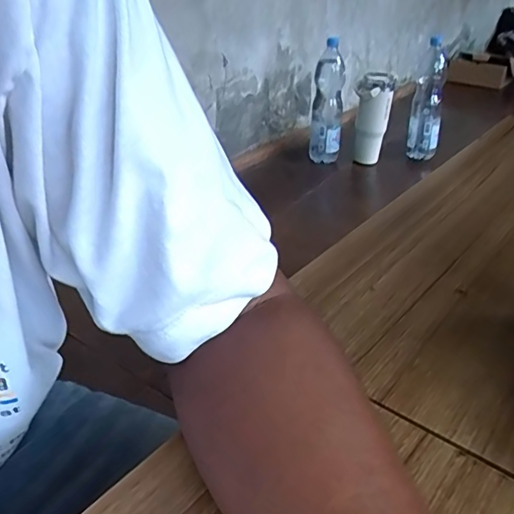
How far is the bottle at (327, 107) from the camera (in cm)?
147.9
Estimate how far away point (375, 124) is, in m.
1.432
